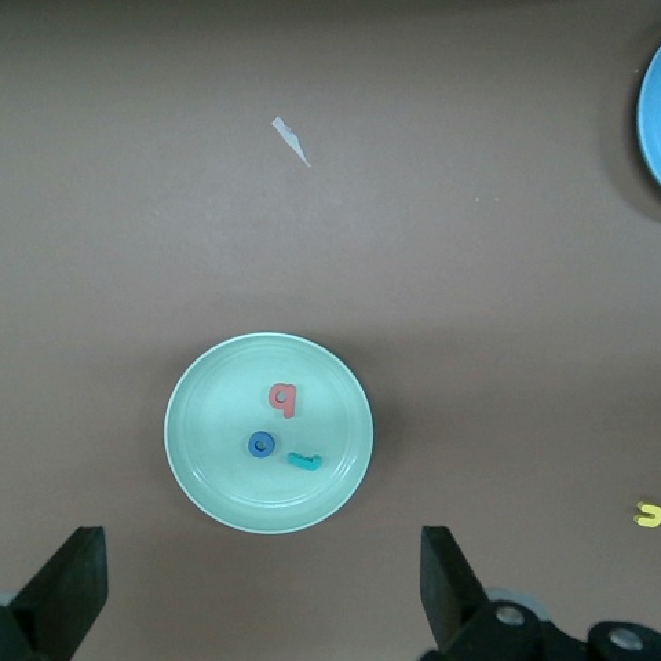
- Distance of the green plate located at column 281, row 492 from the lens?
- 53.1 cm.
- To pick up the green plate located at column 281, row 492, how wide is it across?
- 19.6 cm.
